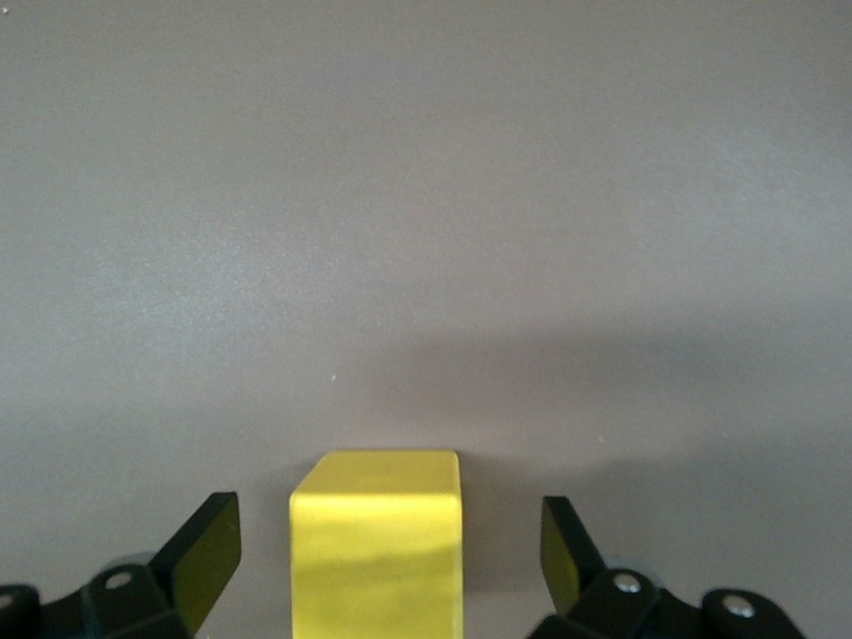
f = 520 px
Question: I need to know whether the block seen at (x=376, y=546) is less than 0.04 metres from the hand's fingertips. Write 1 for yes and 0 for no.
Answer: 1

